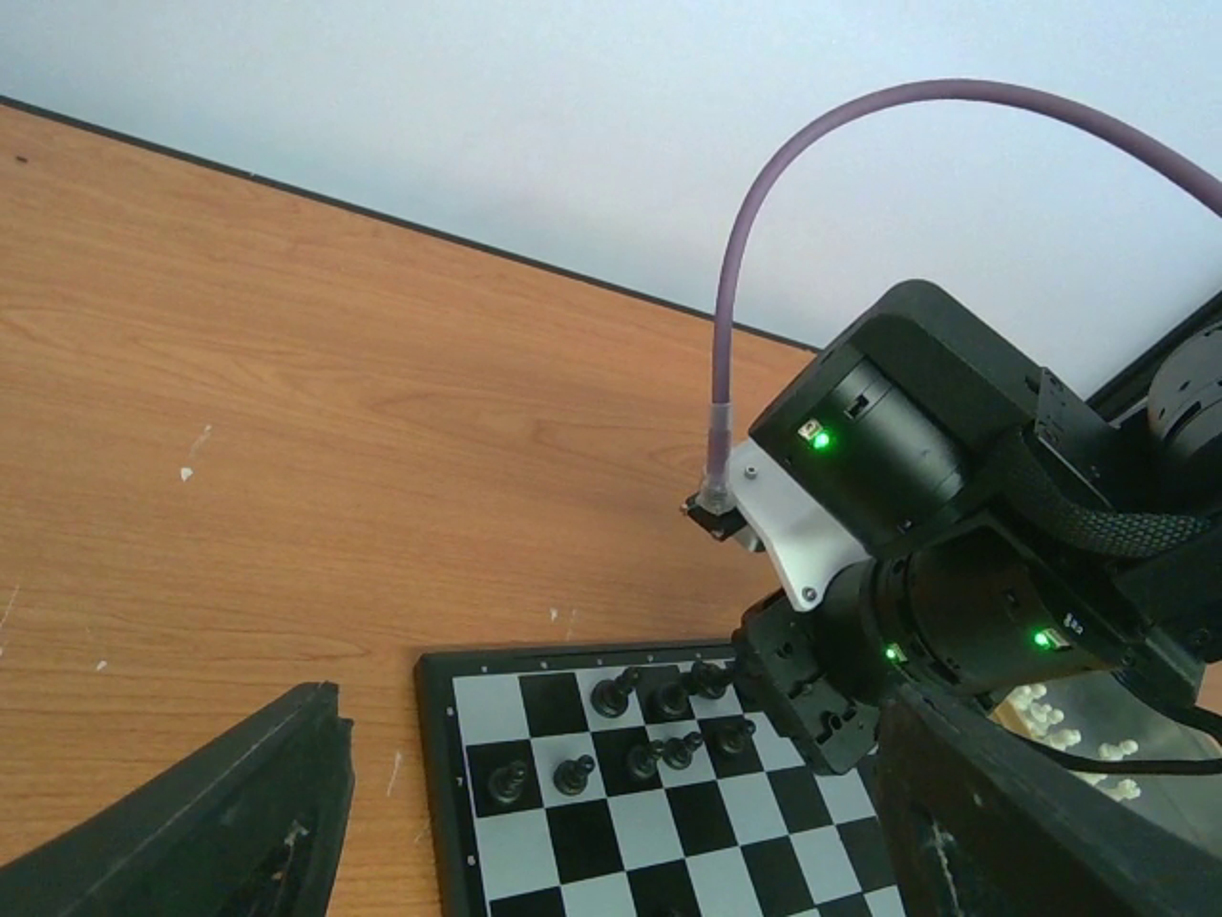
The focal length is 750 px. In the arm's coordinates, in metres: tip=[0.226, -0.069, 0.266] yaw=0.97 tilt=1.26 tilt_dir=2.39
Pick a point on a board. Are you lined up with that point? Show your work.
Board: pixel (745, 835)
Going straight down, the gripper lands: below the picture
Gap right in the picture ≈ 0.179 m
Gap up in the picture ≈ 0.086 m
Picture right, in the arm's axes = (cos(yaw), sin(yaw)) = (cos(0.97), sin(0.97)) = (0.565, 0.825)
Picture up, in the arm's axes = (-sin(yaw), cos(yaw)) = (-0.825, 0.565)
Move = gap right * picture right + gap up * picture up = 0.179 * (0.565, 0.825) + 0.086 * (-0.825, 0.565) = (0.030, 0.196) m
Goal = tip + move = (0.226, -0.069) + (0.030, 0.196) = (0.256, 0.127) m
Distance to move = sqrt(0.030^2 + 0.196^2) = 0.198 m
Lined up (within 0.02 m)? 0.198 >= 0.02, so no
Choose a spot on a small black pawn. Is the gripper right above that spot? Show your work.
Small black pawn: pixel (569, 778)
Going straight down, the gripper lands: below the picture
Gap right in the picture ≈ 0.083 m
Gap up in the picture ≈ 0.095 m
Picture right, in the arm's axes = (cos(yaw), sin(yaw)) = (cos(0.97), sin(0.97)) = (0.565, 0.825)
Picture up, in the arm's axes = (-sin(yaw), cos(yaw)) = (-0.825, 0.565)
Move = gap right * picture right + gap up * picture up = 0.083 * (0.565, 0.825) + 0.095 * (-0.825, 0.565) = (-0.031, 0.122) m
Goal = tip + move = (0.226, -0.069) + (-0.031, 0.122) = (0.195, 0.053) m
Distance to move = sqrt((-0.031)^2 + 0.122^2) = 0.126 m
Lined up (within 0.02 m)? 0.126 >= 0.02, so no
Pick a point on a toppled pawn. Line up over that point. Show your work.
Toppled pawn: pixel (642, 755)
Going straight down, the gripper lands: below the picture
Gap right in the picture ≈ 0.122 m
Gap up in the picture ≈ 0.115 m
Picture right, in the arm's axes = (cos(yaw), sin(yaw)) = (cos(0.97), sin(0.97)) = (0.565, 0.825)
Picture up, in the arm's axes = (-sin(yaw), cos(yaw)) = (-0.825, 0.565)
Move = gap right * picture right + gap up * picture up = 0.122 * (0.565, 0.825) + 0.115 * (-0.825, 0.565) = (-0.026, 0.166) m
Goal = tip + move = (0.226, -0.069) + (-0.026, 0.166) = (0.200, 0.097) m
Distance to move = sqrt((-0.026)^2 + 0.166^2) = 0.168 m
Lined up before moving (within 0.02 m)? 0.168 >= 0.02, so no
